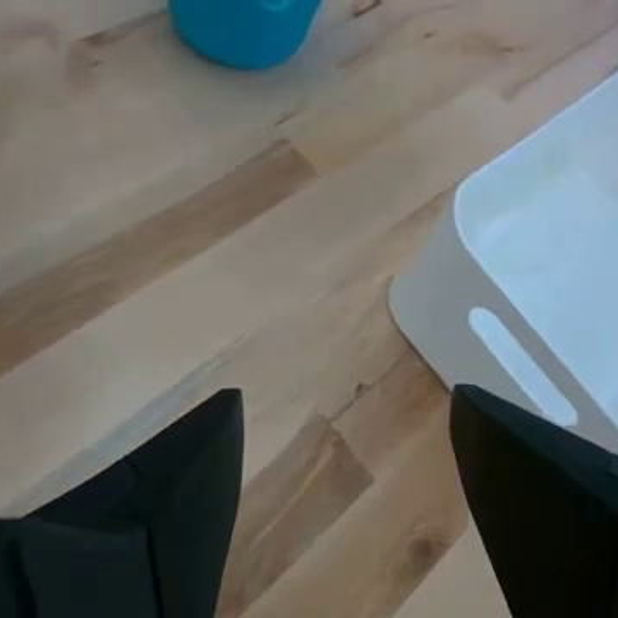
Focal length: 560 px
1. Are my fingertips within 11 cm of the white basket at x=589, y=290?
No.
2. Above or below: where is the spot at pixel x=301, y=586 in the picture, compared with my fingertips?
Below.
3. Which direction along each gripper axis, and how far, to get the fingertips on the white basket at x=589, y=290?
Right 16.6 cm, down 4.4 cm, forward 22.1 cm.
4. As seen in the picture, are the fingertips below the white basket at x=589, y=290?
Yes.
